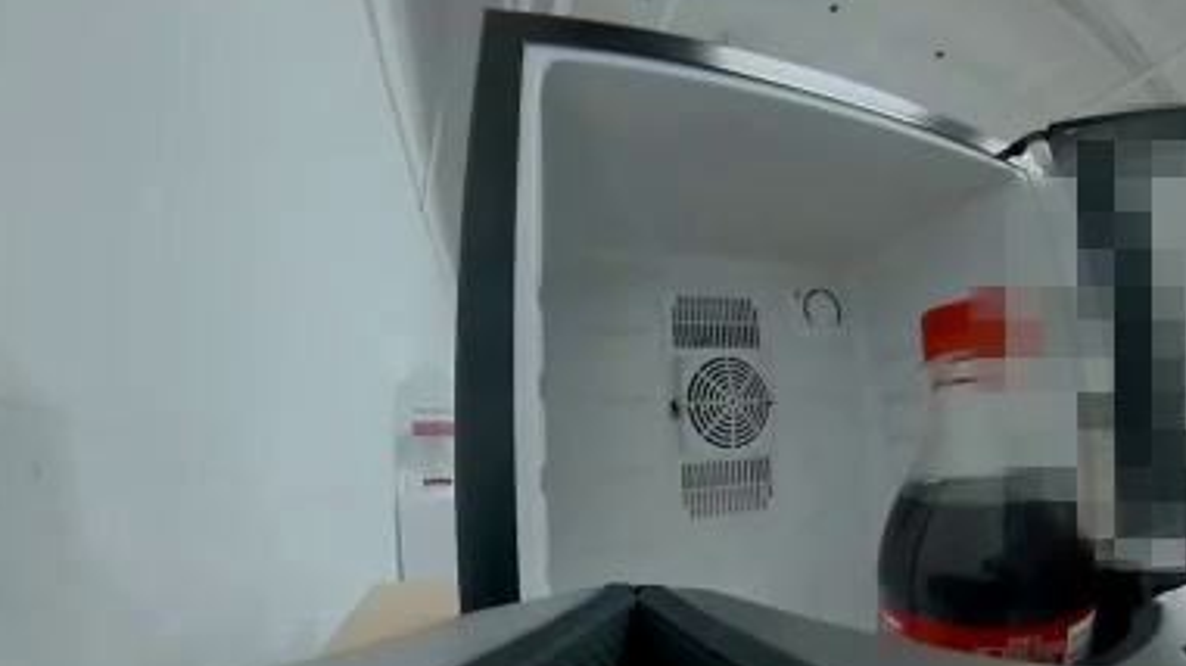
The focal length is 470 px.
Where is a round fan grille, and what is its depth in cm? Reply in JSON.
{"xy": [729, 403], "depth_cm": 40.9}
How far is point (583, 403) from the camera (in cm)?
38.0
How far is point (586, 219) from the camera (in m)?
0.346
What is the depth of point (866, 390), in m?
0.445
